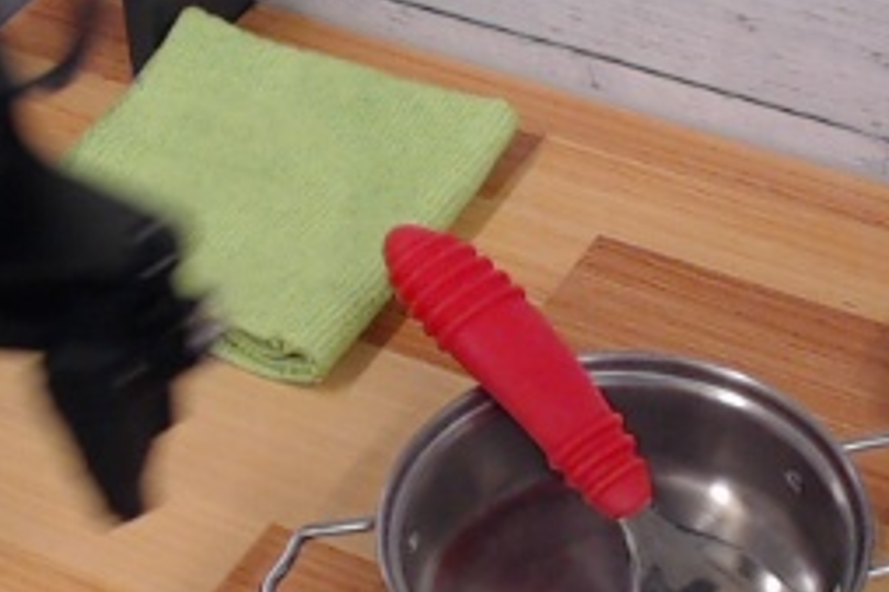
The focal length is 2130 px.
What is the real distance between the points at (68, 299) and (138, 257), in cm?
1.8
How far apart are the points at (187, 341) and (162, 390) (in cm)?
4.0
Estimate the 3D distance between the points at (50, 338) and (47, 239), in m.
0.019
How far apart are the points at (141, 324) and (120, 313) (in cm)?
0.5
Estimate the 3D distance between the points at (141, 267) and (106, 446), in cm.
4.2
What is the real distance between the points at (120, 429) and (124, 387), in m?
0.010
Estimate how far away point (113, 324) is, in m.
0.341
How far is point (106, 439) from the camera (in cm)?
35.7
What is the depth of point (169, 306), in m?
0.344
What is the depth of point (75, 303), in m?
0.341
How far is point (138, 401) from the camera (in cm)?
35.2
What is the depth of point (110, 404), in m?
0.347
